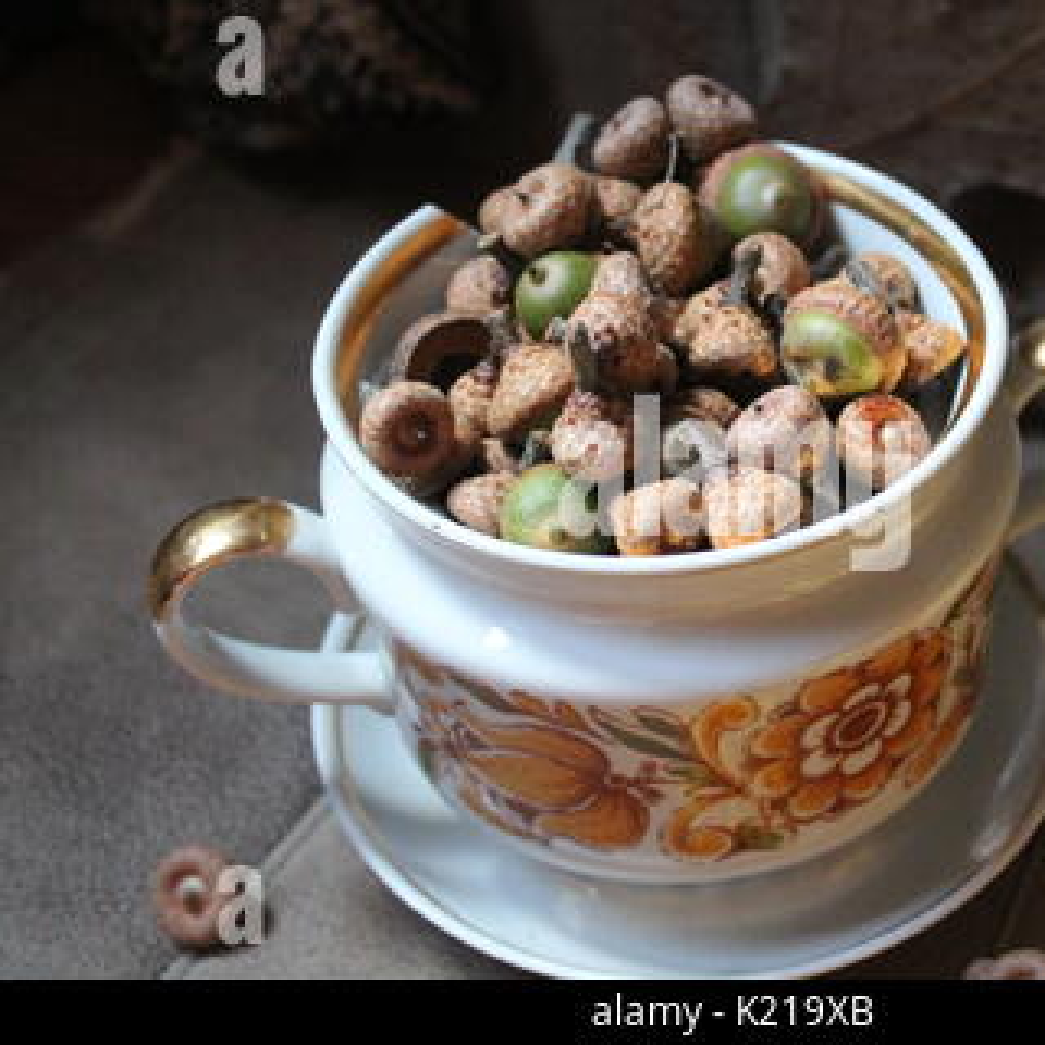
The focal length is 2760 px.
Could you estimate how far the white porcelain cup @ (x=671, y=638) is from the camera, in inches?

It's roughly 16.8 inches from the lens.

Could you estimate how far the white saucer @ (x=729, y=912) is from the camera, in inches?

It's roughly 18.5 inches from the lens.

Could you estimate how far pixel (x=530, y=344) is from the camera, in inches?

It's roughly 17.9 inches from the lens.

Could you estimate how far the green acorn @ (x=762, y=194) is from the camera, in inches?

It's roughly 18.3 inches from the lens.

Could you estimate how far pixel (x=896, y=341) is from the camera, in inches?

It's roughly 17.4 inches from the lens.

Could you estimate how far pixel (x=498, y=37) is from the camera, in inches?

It's roughly 24.3 inches from the lens.

